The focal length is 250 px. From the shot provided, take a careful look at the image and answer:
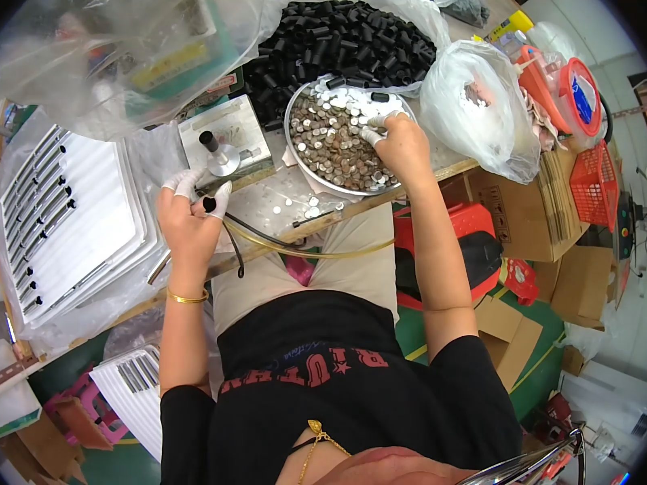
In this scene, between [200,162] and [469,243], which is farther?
[469,243]

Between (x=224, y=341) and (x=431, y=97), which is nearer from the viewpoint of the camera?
(x=431, y=97)

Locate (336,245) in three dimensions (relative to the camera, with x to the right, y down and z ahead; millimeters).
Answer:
(27, 6, 530)

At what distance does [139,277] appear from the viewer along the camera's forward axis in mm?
327

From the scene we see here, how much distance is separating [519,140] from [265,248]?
560 mm

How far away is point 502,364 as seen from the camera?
92.9 centimetres

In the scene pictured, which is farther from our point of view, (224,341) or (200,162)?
(224,341)

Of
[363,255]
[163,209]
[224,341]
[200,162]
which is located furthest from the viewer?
[363,255]

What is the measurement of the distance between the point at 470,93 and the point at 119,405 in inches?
50.65

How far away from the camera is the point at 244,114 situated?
33.9 centimetres

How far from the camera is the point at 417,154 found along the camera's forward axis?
0.290m

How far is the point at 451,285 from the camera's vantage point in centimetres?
31.2

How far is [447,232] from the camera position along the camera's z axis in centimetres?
31.0

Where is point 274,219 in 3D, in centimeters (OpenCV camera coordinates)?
(-7.9, -3.7, 39.7)

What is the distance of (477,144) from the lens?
1.193 feet

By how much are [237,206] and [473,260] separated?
0.591 metres

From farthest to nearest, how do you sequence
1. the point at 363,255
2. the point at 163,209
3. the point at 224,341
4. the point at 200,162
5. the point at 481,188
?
1. the point at 481,188
2. the point at 363,255
3. the point at 224,341
4. the point at 200,162
5. the point at 163,209

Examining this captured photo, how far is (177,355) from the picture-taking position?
0.270m

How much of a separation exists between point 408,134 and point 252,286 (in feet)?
1.284

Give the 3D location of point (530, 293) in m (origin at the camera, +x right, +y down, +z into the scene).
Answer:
(1.289, 0.296, 1.130)

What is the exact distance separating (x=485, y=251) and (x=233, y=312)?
0.659 m

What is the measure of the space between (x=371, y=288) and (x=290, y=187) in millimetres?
252

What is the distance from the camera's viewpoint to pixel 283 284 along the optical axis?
1.637 ft
